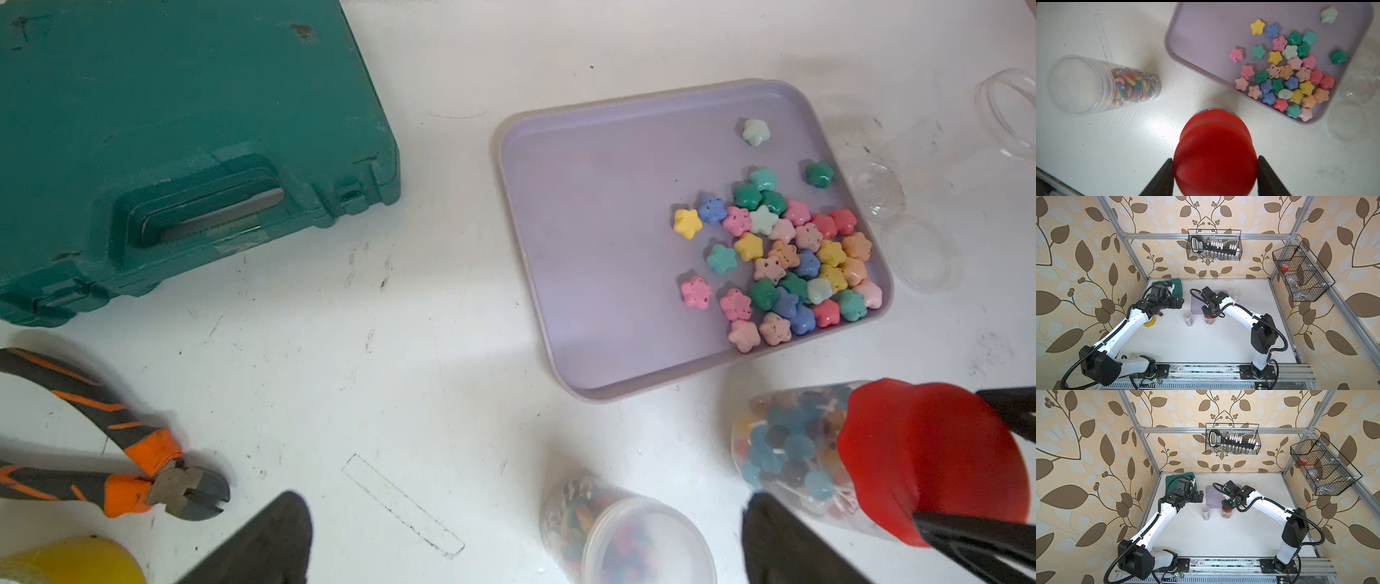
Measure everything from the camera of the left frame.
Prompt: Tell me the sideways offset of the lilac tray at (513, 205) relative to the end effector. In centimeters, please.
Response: Roughly 1.1 cm left for the lilac tray at (513, 205).

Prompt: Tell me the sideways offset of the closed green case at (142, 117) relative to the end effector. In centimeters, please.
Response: Roughly 23.7 cm left for the closed green case at (142, 117).

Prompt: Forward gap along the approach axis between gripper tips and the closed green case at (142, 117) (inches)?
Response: About 8.5 in, forward only.

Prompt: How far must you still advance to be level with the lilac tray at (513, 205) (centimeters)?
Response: Still 26.8 cm.

